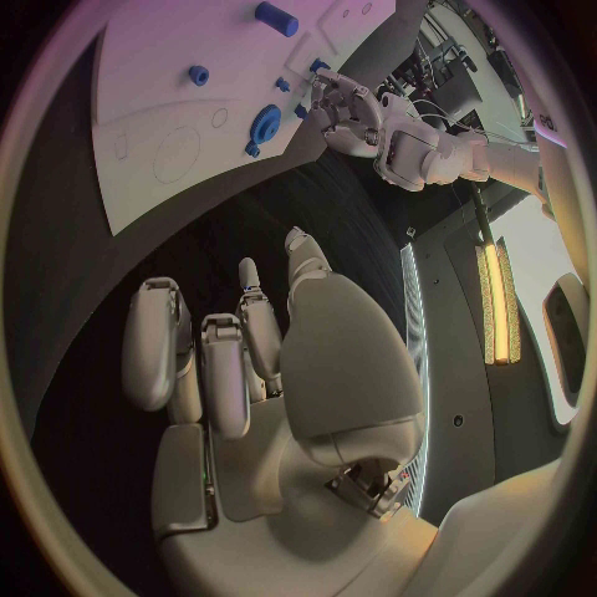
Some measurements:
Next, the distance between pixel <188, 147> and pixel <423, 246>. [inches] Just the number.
128.3
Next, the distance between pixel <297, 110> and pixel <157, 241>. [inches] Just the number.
12.7
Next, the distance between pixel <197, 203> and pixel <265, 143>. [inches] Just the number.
6.5
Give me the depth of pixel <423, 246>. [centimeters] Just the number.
232.8
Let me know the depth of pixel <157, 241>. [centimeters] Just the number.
22.1
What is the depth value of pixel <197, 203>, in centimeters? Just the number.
26.1
